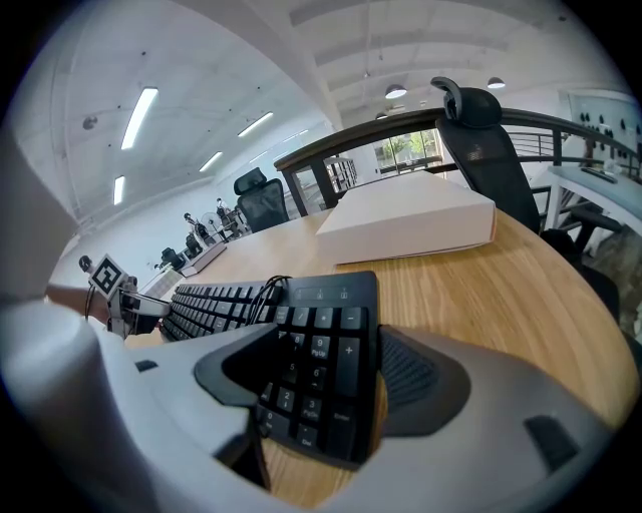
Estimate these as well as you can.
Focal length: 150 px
- Find the depth of point (392, 148). Tell me briefly.
- Maybe 5.42 metres.
- How far is it from point (227, 250) over to point (392, 148)? Tell me briefly.
- About 7.31 metres.
- Which sits in front relative to the camera, point (245, 143) or point (259, 202)? Answer in a sentence.
- Point (259, 202) sits closer.
- Point (254, 201) is how far from the camera? Tell me briefly.
- Approximately 1.33 metres.
- Say the depth of point (259, 201). Answer in a sentence.
- I'd estimate 1.34 metres.
